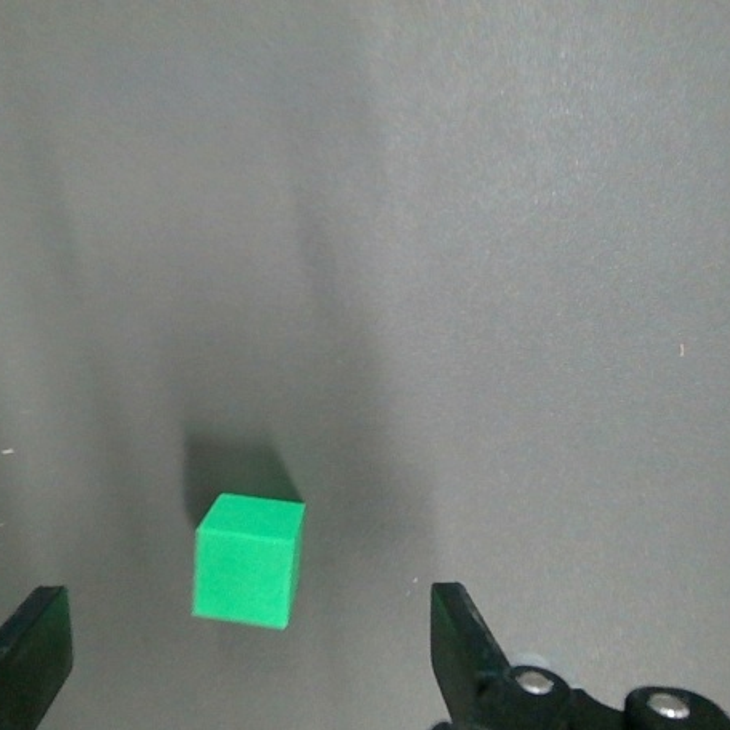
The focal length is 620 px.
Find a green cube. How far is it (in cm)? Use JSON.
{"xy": [248, 535], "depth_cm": 22.0}
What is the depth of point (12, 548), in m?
0.271
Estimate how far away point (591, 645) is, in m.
0.246
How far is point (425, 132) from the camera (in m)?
0.213
